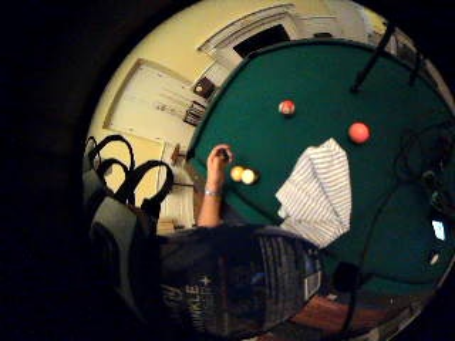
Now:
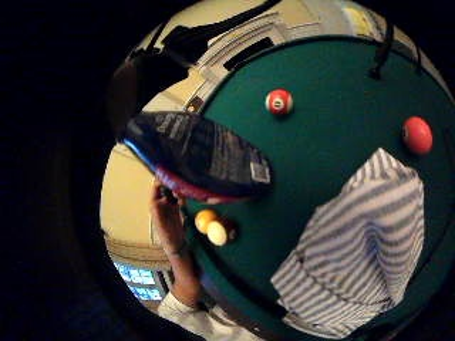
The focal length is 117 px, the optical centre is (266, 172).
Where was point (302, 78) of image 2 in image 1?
[303, 87]
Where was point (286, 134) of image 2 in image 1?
[289, 125]
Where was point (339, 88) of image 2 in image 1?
[324, 100]
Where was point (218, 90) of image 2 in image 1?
[233, 77]
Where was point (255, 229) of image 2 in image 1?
[269, 175]
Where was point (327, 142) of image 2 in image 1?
[309, 132]
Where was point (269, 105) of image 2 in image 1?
[281, 109]
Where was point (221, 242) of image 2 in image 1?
[250, 181]
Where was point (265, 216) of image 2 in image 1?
[275, 167]
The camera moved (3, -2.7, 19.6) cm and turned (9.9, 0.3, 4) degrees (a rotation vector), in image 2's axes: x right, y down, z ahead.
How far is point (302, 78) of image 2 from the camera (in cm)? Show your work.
In image 1: (303, 87)
Lens distortion: too large to triangulate
Estimated depth ≈ 25.5 cm
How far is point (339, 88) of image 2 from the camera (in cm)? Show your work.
In image 1: (324, 100)
Lens distortion: too large to triangulate
Estimated depth ≈ 18.2 cm
